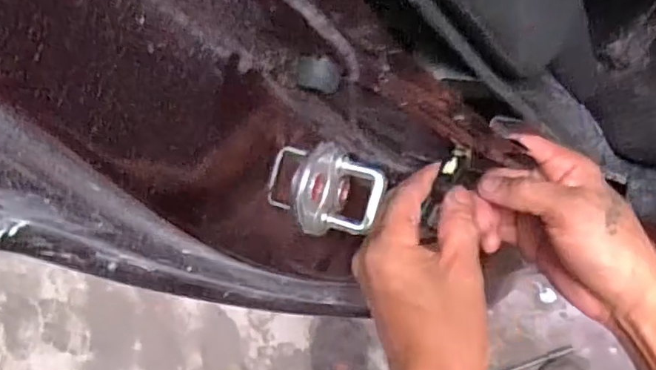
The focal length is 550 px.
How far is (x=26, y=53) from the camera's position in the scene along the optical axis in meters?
0.136

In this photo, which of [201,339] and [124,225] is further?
[201,339]

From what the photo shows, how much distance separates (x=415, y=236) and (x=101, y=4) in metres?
0.227

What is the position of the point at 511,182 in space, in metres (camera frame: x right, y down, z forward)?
(0.119, -0.002, 0.356)

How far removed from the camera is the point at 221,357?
1125mm

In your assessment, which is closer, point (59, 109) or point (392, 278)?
point (59, 109)

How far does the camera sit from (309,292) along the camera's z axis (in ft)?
1.200

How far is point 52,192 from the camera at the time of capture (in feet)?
0.591

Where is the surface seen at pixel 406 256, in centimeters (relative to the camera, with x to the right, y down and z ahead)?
(4.6, 4.2, 32.2)

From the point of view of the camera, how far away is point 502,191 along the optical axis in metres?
0.356

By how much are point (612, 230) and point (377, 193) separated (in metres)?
0.146

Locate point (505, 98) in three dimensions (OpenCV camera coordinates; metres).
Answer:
(0.093, -0.046, 0.290)

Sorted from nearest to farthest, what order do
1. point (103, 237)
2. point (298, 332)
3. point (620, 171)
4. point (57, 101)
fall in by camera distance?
point (57, 101), point (103, 237), point (620, 171), point (298, 332)

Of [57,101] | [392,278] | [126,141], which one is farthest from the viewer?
[392,278]

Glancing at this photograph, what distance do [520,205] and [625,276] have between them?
7.0 centimetres

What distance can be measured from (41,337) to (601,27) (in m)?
1.175

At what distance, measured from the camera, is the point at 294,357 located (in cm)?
110.0

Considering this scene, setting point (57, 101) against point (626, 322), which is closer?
point (57, 101)

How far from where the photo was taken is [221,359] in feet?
3.690

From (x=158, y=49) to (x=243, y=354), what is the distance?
102.6cm

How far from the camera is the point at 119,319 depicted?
3.795ft

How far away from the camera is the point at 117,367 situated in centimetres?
115.7

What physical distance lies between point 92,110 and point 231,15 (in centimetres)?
5.9
